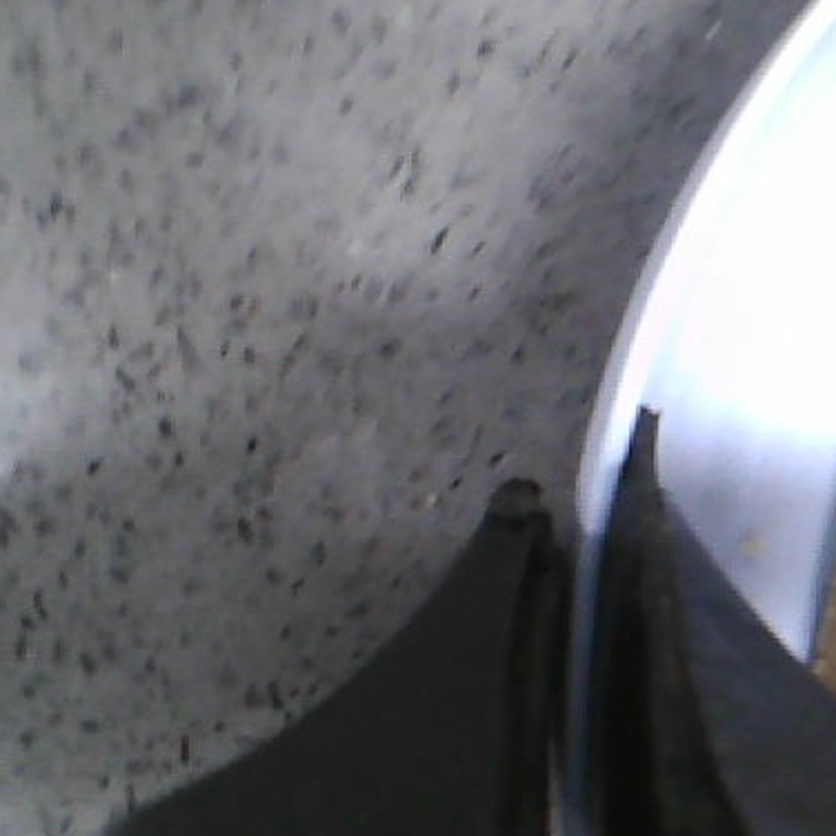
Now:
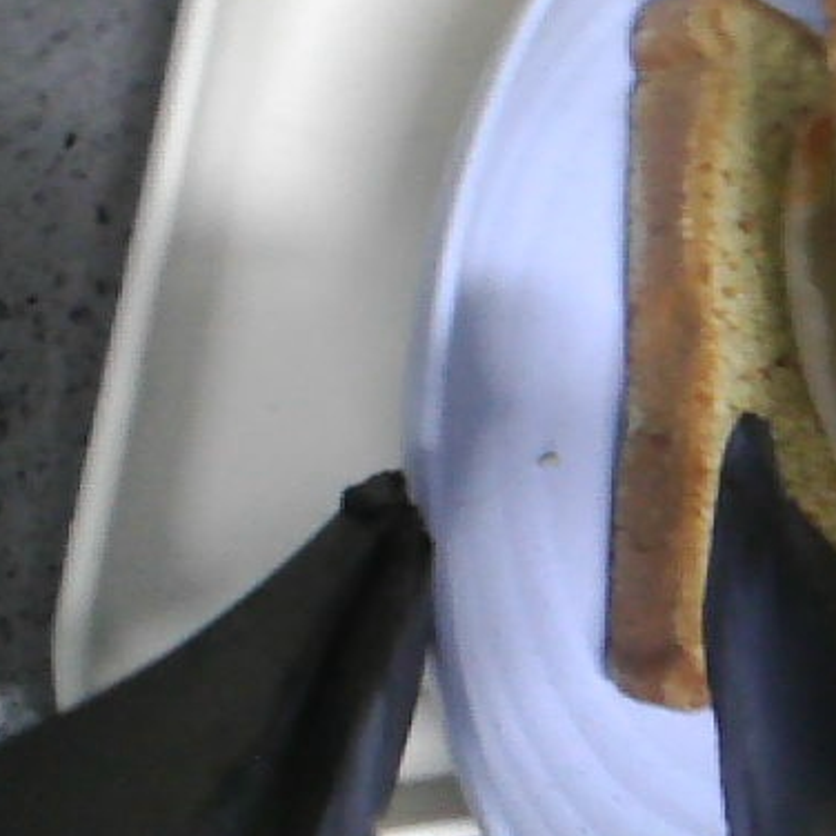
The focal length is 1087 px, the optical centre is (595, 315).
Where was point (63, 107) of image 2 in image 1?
out of view
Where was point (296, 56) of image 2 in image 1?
out of view
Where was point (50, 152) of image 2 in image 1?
out of view
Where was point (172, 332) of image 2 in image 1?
out of view
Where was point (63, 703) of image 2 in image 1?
out of view
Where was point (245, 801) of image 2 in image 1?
on the gripper
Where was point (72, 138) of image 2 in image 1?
out of view
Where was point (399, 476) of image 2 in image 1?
on the gripper
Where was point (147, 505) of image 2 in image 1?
out of view
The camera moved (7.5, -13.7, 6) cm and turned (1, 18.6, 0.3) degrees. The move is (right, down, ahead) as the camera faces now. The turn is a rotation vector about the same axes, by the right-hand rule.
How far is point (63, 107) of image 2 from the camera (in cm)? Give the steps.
Match in image 1: out of view, so can't triangulate
Depth by eye ≈ 14.3 cm
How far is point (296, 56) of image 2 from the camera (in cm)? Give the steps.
Match in image 1: out of view, so can't triangulate
Depth by eye ≈ 16.3 cm
